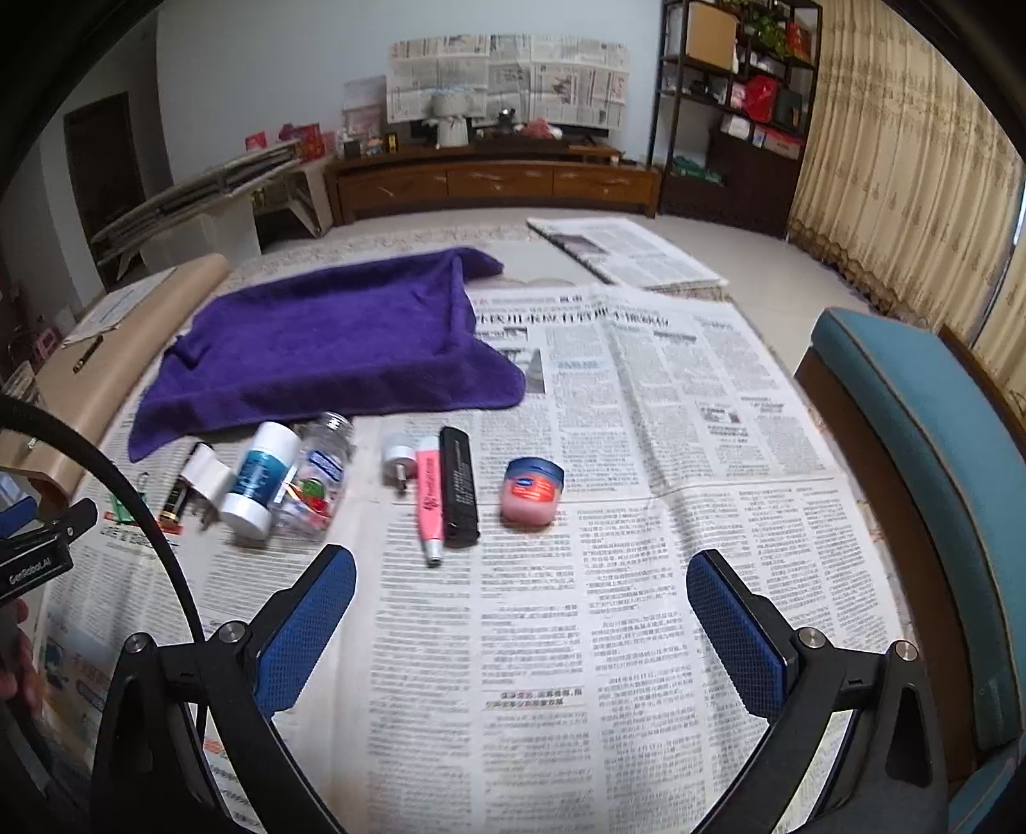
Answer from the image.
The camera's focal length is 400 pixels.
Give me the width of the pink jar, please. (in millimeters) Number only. 33
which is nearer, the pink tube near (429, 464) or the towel pink tube
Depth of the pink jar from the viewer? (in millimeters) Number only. 228
